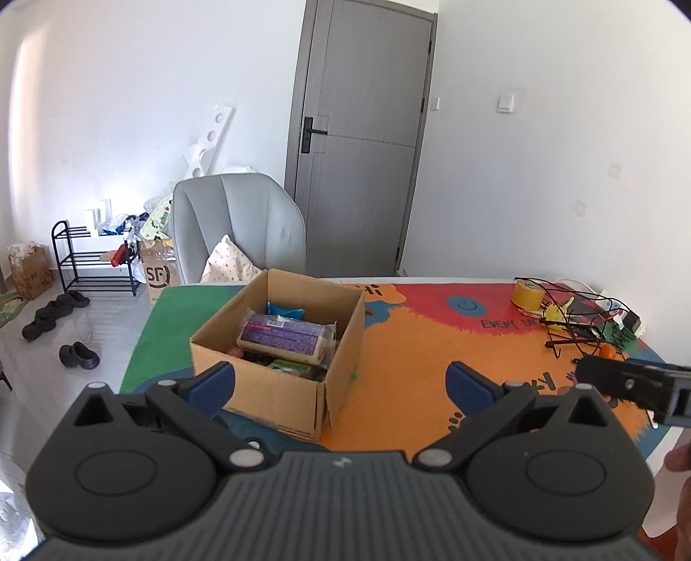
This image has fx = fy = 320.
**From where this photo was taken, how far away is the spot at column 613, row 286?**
Roughly 72.8 cm

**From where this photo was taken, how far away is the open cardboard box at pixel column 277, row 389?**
Roughly 29.3 cm

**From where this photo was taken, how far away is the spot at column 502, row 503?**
Roughly 4.3 cm

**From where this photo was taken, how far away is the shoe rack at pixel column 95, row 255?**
Roughly 173.1 cm

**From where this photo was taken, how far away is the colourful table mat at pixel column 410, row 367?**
Roughly 46.5 cm

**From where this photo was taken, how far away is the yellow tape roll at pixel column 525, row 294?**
Roughly 66.8 cm

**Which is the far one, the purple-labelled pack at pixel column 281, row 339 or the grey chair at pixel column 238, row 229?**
The grey chair

